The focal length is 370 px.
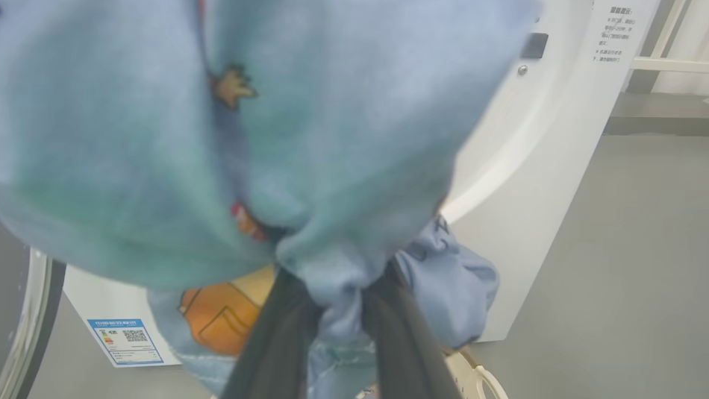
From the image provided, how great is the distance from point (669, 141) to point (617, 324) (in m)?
0.853

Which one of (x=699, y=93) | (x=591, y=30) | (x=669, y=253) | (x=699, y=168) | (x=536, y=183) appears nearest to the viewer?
(x=591, y=30)

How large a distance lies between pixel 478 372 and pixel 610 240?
0.536 metres

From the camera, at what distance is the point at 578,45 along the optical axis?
0.293 m

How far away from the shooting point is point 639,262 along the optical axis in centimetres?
70.9

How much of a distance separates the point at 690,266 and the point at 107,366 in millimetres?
1020

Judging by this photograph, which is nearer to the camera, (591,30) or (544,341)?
(591,30)

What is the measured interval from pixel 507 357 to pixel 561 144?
0.350 metres

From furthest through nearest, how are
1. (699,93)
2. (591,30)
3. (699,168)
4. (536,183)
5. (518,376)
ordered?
(699,93)
(699,168)
(518,376)
(536,183)
(591,30)

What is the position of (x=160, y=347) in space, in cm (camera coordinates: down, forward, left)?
(18.9, 47.5, 24.5)

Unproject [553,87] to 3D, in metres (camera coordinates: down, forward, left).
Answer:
(-0.100, 0.319, -0.179)

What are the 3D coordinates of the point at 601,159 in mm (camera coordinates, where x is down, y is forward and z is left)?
(-112, 1016, -696)

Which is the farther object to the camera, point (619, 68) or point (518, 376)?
point (518, 376)

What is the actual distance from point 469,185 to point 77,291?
441 millimetres

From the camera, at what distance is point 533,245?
1.414 ft

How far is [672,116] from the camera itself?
3.802 ft

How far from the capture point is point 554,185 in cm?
37.7

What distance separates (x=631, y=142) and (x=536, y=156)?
1016 millimetres

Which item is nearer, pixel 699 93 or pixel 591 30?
pixel 591 30

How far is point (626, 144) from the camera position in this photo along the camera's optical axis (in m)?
1.093

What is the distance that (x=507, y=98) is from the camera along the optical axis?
33.1 cm

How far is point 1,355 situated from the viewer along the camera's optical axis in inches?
6.64

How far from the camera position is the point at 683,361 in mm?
551
